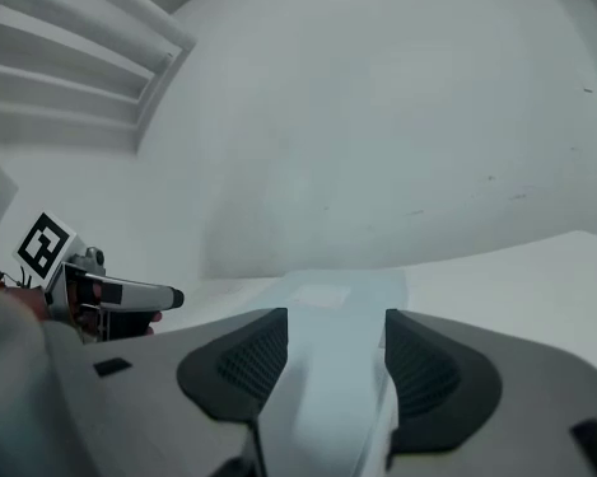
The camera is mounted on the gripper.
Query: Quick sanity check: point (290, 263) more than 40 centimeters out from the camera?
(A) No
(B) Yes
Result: B
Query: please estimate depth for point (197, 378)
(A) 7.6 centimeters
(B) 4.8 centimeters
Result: B
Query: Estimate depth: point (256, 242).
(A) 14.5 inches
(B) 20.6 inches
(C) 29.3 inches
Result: C
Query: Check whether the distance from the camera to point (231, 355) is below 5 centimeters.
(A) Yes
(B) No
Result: B
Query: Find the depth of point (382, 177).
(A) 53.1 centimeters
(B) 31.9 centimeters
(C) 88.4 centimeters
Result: A
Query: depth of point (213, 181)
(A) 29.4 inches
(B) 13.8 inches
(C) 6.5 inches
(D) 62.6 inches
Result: A
